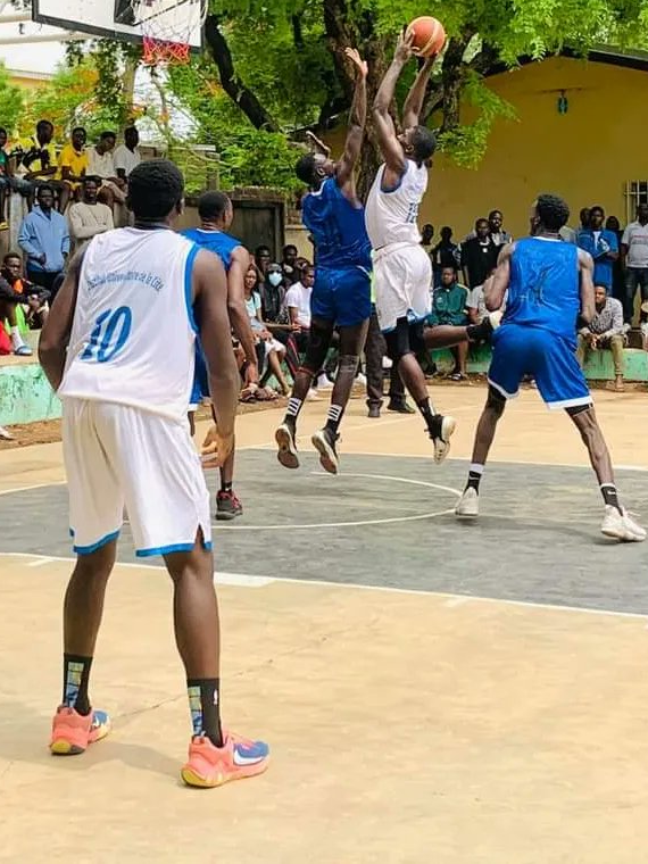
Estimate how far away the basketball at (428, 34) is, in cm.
1032.0
